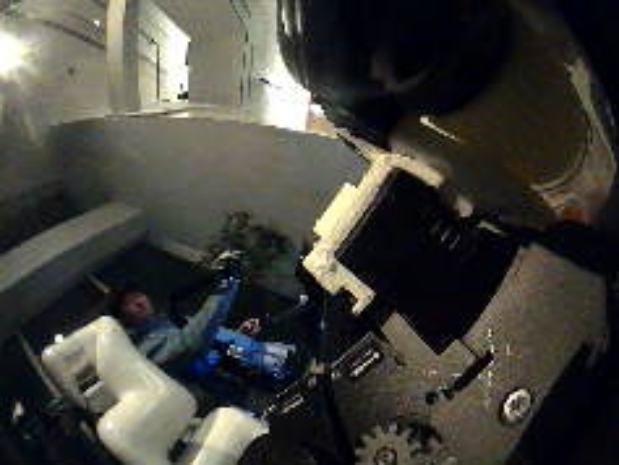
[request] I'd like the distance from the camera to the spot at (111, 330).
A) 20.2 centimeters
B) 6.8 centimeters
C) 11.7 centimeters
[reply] A
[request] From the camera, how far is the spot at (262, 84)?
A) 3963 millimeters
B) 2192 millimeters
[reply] A
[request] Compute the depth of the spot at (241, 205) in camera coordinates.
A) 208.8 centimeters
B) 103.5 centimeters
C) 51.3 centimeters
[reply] A
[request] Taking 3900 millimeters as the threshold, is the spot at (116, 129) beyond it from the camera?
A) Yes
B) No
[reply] B
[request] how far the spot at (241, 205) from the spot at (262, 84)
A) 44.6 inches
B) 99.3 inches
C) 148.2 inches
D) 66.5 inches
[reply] C
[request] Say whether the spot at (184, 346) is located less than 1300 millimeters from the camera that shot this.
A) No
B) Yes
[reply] B
